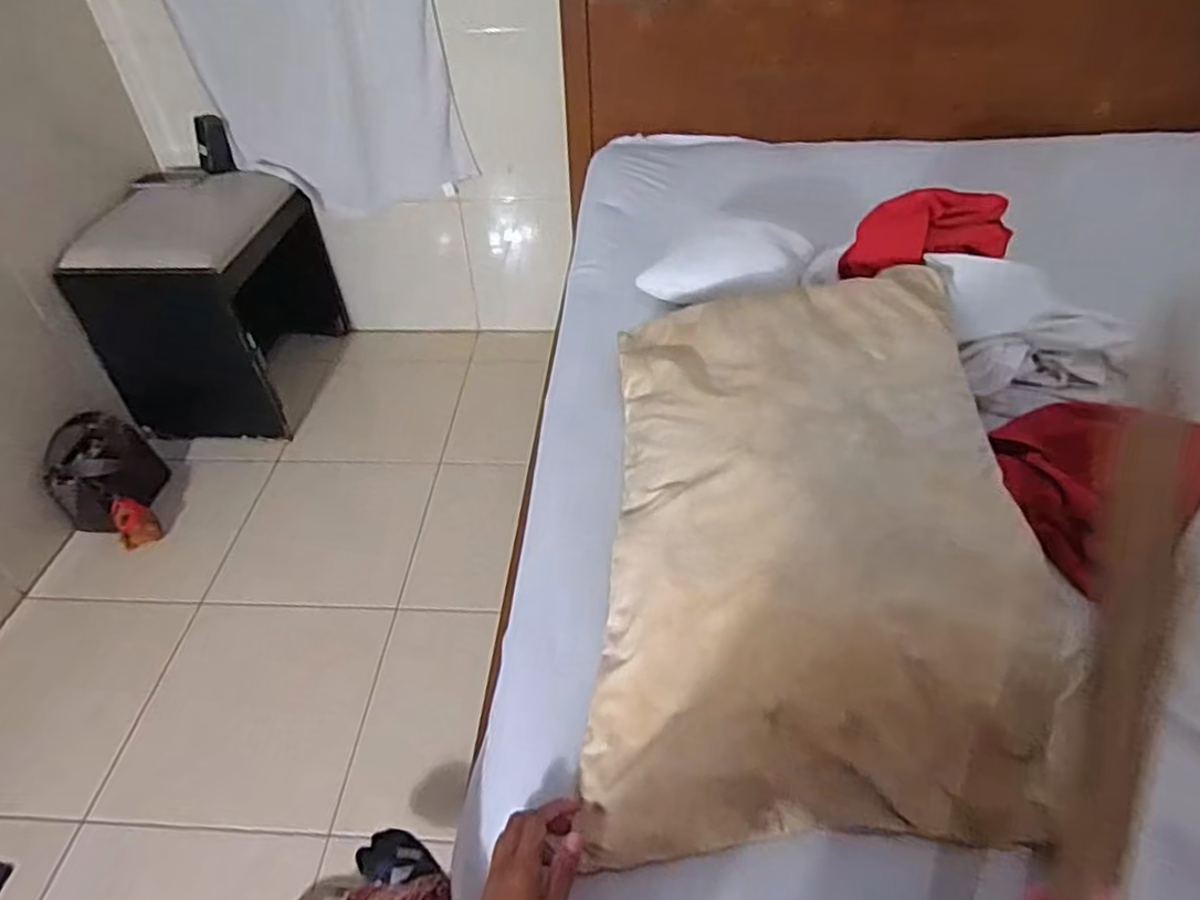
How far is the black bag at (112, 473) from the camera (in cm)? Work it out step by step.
Endpoints: (77, 413), (149, 507)
Actual span ≈ 27.2 cm
Span in the image = √((149 - 77)² + (507 - 413)²) = 118 px
Focal length ≈ 720 px
Depth = focal length × actual span / span in the image = 720 × 27.2 / 118 = 166.0 cm
